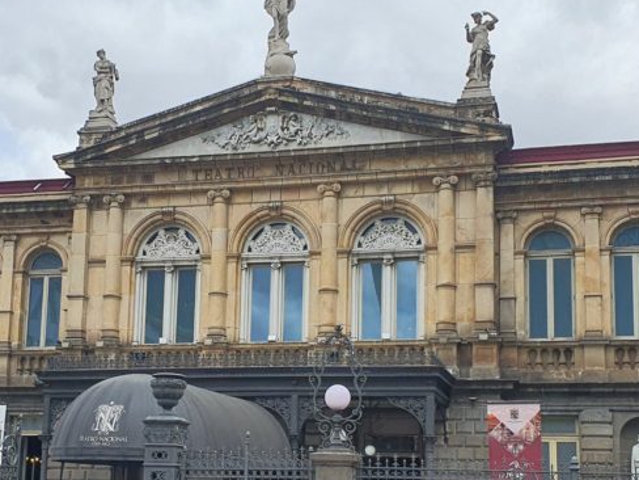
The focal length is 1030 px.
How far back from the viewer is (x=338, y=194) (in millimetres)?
29498

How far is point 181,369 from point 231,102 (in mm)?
8006

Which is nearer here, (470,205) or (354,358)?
(354,358)

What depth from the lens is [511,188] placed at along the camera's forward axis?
29.0 meters

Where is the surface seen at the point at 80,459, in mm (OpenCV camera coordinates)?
(-4655, 4265, 19739)

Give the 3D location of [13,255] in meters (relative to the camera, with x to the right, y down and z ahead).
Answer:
(-9.81, 0.49, 33.00)

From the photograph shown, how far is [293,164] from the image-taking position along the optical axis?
29.8 m

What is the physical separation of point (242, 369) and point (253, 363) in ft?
1.32

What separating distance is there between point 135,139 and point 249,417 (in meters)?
10.7

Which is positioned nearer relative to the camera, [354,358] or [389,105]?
[354,358]

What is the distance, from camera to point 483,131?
1115 inches

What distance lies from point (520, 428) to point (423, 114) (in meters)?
8.90

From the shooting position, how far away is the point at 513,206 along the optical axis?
29.1 metres

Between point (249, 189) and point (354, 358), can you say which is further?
point (249, 189)

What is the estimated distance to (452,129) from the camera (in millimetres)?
28545

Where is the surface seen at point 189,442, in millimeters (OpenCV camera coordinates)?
(-2469, 3828, 19239)

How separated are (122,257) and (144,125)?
13.1ft

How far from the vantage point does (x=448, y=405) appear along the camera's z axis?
2710 cm

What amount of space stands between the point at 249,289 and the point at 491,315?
7.12 meters

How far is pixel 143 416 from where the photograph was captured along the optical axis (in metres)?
19.8

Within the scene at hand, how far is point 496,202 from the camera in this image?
29163mm
